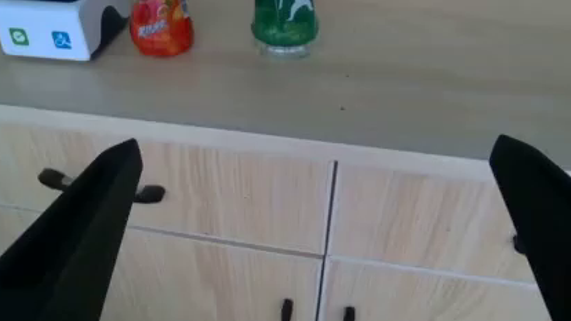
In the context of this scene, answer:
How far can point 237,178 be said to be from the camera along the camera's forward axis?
1.324ft

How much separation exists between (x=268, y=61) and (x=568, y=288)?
1.306 ft

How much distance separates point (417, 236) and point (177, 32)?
1.002 feet

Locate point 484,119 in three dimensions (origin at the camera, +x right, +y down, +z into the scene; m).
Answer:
(0.175, -0.036, 0.396)

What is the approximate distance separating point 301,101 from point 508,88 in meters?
0.199

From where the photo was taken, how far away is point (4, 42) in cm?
45.1

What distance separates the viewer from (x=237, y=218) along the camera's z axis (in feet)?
1.462

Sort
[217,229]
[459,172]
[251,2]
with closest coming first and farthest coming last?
[459,172], [217,229], [251,2]

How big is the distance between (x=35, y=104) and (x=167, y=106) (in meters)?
0.125

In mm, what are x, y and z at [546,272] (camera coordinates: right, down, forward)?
(58, 25, 99)

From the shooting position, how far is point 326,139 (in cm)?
37.6

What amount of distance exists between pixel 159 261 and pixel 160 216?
96mm

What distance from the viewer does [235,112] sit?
40.4cm

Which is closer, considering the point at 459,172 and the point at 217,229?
the point at 459,172

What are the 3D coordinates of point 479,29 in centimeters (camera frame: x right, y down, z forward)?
(21.9, -14.8, 51.1)

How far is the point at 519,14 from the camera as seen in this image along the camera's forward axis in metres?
0.539

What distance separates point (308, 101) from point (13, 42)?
11.80 inches

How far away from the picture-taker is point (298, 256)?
1.561 feet

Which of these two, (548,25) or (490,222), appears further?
(548,25)

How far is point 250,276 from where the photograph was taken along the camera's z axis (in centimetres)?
52.4

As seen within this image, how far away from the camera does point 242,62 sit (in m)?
0.461

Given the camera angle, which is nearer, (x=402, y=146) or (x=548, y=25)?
(x=402, y=146)

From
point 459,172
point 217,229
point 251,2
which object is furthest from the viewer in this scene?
point 251,2
